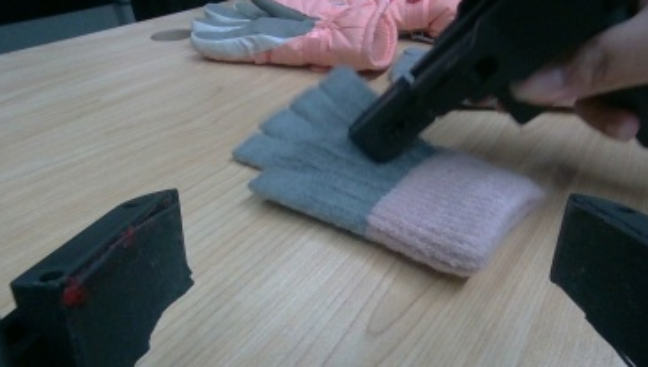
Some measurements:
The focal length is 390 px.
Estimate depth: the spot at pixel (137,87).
0.33 m.
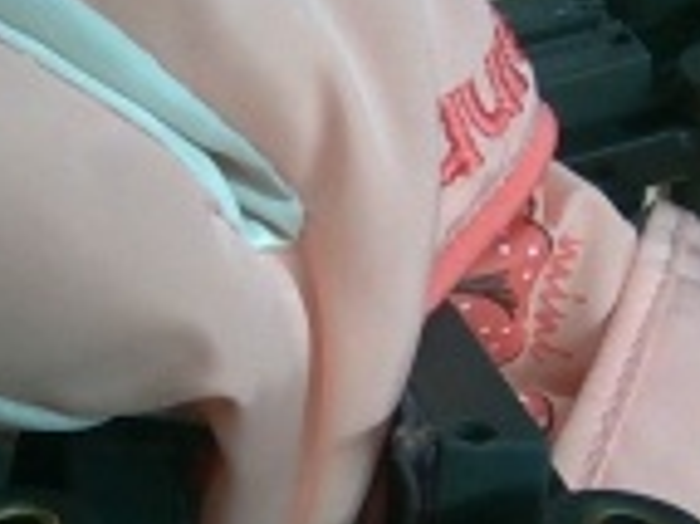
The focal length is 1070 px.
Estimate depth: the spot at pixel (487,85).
0.10 m.
